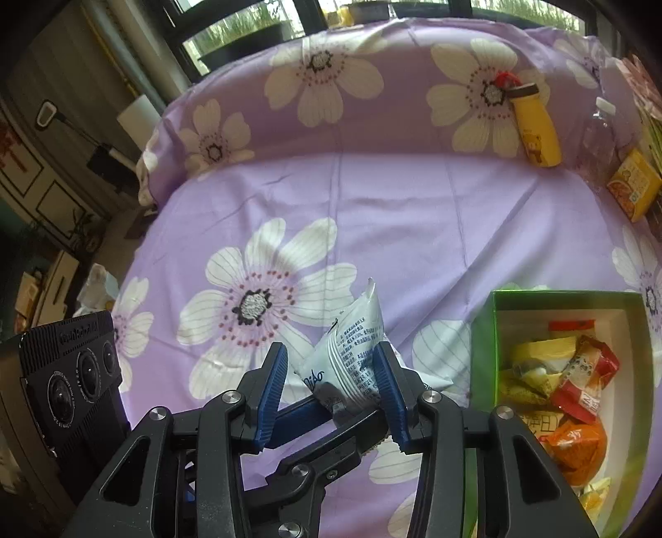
Tell me which of the purple flowered sheet at [413, 231] and the white snack packet at [351, 351] sits nearer to the lens. Return JSON.
Answer: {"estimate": "white snack packet"}
whats closer to the camera point [230, 356] or the open green box at [481, 344]
Return JSON.
Answer: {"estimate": "open green box at [481, 344]"}
Give an estimate of the distance between the purple flowered sheet at [413, 231] and the open green box at [481, 344]. Report lengths in cm. No need to be exact. Return JSON.
Answer: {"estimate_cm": 16}
Depth estimate for point [367, 192], please. Report lengths in cm. No need to be exact. Return JSON.
Answer: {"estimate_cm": 33}
I'd like to know the distance between point [225, 352] and the white snack packet at [351, 351]. Report lengths in cm. No need to be exact. Return JSON.
Answer: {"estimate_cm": 20}
Determine whether point [329, 144] is positioned farther from the camera than point [239, 250]. Return JSON.
Answer: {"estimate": true}
Work out whether point [225, 352] or point [152, 230] is the more distant one. Return JSON.
Answer: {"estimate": "point [152, 230]"}
Estimate how far point [200, 231] lies from point [329, 144] in the physical scene. Report lengths in cm. No need to be exact. Return JSON.
Answer: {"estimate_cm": 27}
